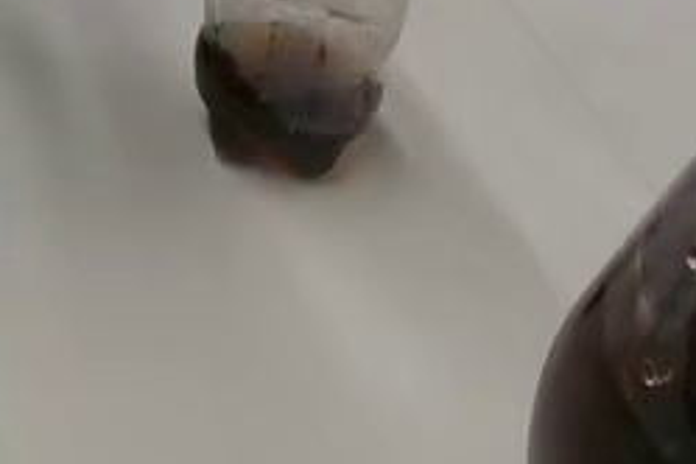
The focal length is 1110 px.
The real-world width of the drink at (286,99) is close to 5.7 centimeters.
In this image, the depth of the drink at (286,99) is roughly 34.3 centimeters.
